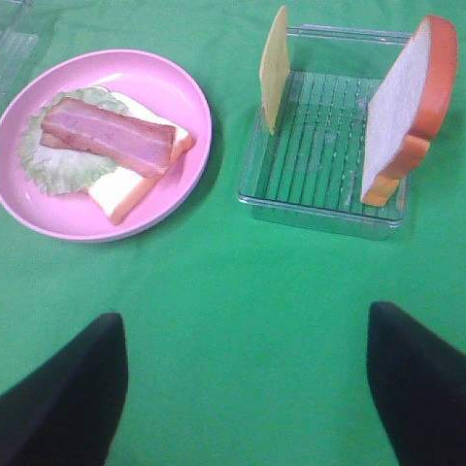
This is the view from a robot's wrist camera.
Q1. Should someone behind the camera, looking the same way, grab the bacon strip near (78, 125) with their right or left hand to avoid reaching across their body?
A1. left

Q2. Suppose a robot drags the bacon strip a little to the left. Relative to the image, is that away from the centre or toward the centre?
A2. away from the centre

